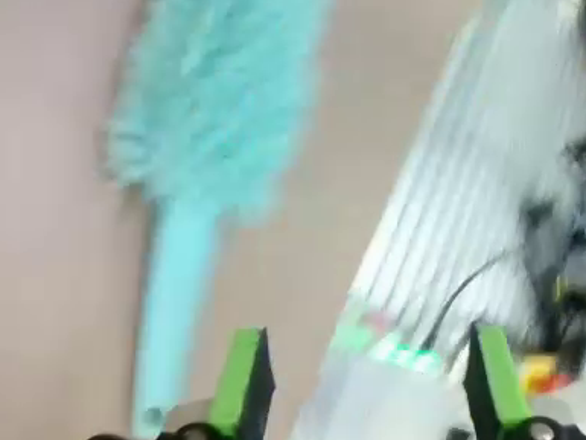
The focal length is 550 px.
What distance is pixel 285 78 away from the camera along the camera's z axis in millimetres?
353

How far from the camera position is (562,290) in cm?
79.2

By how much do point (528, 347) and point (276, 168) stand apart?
1.918 feet

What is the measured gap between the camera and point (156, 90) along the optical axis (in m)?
0.306

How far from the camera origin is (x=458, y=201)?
0.692 m

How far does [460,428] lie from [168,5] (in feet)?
1.234

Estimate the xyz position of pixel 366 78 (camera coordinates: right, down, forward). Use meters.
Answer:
(0.055, -0.108, 0.411)

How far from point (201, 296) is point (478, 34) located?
0.595 metres

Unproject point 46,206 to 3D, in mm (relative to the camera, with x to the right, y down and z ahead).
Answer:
(-135, -7, 282)

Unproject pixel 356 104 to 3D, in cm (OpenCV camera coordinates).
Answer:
(4.7, -8.7, 40.6)

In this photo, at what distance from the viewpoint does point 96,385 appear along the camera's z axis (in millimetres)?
296

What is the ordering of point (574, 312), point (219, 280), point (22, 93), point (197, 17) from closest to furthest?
point (22, 93) < point (197, 17) < point (219, 280) < point (574, 312)

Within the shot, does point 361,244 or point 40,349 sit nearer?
point 40,349

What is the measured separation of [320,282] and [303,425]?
8.81 inches

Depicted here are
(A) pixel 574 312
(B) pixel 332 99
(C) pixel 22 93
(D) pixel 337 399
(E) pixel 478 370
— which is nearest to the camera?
(E) pixel 478 370

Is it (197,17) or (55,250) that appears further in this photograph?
(197,17)

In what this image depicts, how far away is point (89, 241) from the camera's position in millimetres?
296

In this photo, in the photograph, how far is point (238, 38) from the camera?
328mm

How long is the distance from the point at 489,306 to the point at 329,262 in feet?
1.356

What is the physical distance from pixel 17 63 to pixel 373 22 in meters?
0.268

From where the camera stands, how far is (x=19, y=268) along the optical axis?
273 millimetres

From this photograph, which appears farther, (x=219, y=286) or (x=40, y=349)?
(x=219, y=286)

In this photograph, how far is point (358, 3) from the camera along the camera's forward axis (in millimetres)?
404
